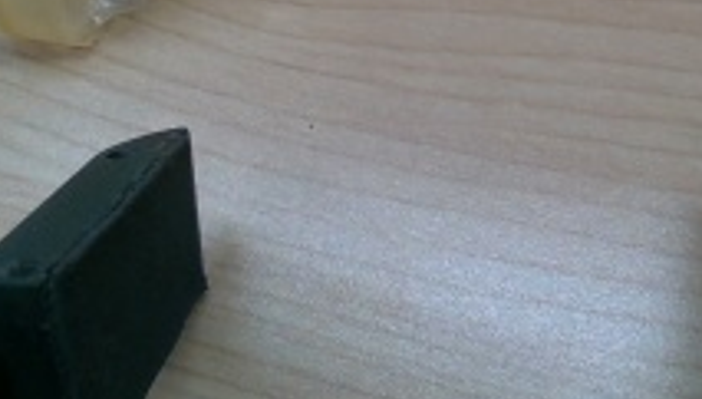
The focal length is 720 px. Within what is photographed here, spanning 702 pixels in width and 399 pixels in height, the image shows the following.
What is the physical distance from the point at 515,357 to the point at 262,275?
38 millimetres

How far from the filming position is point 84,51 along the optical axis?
0.12 m

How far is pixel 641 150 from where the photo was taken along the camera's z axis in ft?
0.36

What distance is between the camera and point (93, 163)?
8.0 cm

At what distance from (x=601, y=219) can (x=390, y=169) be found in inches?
1.29

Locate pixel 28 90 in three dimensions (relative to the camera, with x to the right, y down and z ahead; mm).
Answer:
(-53, -18, 122)

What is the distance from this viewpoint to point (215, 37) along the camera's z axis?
123 millimetres

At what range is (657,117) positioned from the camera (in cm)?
11.1

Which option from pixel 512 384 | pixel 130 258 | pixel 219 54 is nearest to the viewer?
pixel 130 258

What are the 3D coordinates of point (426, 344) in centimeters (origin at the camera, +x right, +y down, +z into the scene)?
(1.1, 2.0, 10.0)

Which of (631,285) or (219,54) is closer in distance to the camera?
(631,285)

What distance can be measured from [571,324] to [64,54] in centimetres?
9.3

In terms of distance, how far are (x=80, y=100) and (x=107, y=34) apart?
13 mm

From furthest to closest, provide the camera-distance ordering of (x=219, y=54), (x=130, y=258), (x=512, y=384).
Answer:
(x=219, y=54) > (x=512, y=384) > (x=130, y=258)

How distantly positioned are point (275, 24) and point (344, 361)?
0.06 m

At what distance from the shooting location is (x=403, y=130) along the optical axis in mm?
114

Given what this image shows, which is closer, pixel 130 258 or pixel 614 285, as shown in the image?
pixel 130 258

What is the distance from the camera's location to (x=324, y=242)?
0.11 meters

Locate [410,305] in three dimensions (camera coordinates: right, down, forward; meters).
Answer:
(0.009, 0.015, 0.103)

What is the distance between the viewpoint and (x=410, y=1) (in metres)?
0.12

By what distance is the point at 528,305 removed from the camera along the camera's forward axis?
0.332ft

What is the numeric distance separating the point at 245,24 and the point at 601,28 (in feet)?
0.20

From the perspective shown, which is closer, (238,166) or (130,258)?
(130,258)
